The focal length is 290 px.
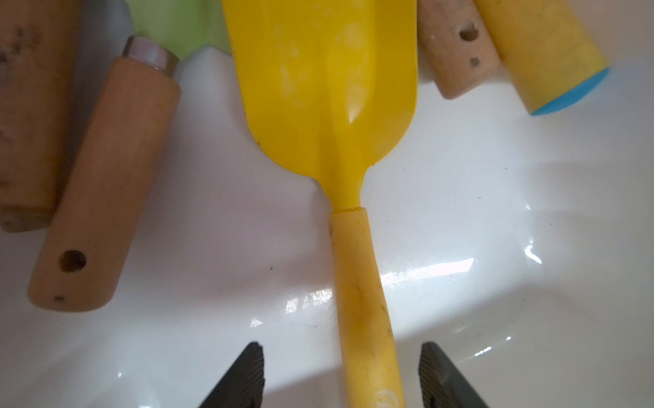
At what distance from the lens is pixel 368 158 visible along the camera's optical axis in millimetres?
110

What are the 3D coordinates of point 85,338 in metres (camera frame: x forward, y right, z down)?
(0.131, -0.103, 0.054)

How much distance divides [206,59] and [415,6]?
83 mm

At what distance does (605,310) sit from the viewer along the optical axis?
11.8 cm

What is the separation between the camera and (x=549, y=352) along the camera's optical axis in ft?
0.435

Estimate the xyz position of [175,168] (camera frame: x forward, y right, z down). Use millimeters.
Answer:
(125, -63, -14)

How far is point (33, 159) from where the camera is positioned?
91 mm

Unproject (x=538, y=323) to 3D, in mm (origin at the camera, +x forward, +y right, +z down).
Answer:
(140, 105, 56)

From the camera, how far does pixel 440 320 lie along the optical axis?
0.474 ft

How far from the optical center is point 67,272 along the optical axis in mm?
94

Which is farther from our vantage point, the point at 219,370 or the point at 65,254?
the point at 219,370

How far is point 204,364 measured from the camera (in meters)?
0.140

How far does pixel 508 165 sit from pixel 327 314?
109 millimetres

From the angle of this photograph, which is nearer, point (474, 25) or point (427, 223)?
point (474, 25)

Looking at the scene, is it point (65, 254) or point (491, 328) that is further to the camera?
point (491, 328)

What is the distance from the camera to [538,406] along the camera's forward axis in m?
0.121

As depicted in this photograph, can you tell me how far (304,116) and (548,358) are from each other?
0.150 meters

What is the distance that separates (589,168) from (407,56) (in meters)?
0.085

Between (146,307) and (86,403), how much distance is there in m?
0.039

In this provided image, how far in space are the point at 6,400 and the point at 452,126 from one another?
19.5cm

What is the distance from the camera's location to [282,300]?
5.43 inches
